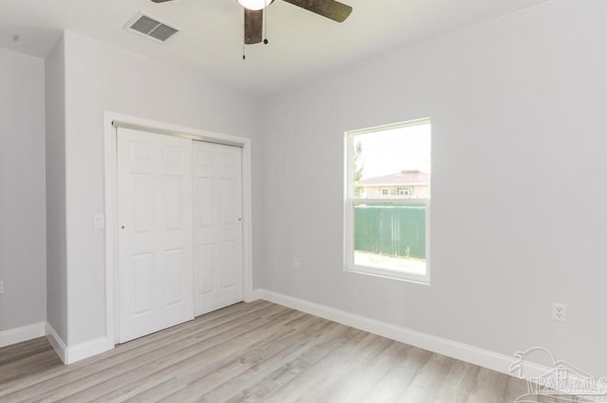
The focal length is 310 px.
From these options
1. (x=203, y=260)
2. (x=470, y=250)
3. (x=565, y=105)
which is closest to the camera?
(x=565, y=105)

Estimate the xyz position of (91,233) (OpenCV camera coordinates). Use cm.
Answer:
(-183, 28, 269)

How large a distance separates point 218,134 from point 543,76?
306cm

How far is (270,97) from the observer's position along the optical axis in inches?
160

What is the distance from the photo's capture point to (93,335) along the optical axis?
8.78 feet

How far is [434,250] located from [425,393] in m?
1.12

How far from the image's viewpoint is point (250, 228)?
4069mm

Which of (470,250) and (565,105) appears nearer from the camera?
(565,105)

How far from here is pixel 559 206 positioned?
7.23 ft

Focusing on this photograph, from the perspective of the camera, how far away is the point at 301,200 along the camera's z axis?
3762 millimetres

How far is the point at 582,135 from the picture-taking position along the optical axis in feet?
6.97

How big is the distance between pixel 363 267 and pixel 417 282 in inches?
23.8

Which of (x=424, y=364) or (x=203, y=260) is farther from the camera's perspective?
(x=203, y=260)

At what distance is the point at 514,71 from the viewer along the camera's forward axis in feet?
7.77

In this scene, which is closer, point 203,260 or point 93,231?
point 93,231

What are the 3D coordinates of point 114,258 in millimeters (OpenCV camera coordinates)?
(-1721, 522, 2843)

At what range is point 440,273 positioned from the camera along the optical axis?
8.95 feet

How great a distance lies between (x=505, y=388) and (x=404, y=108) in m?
2.33

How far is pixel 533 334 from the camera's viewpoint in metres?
2.30

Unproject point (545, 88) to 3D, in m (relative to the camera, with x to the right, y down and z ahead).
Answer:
(1.73, -0.81, 2.25)

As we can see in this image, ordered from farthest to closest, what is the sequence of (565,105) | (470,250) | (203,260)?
(203,260), (470,250), (565,105)

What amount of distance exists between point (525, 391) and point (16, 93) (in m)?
4.83

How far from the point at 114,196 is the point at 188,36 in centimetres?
155
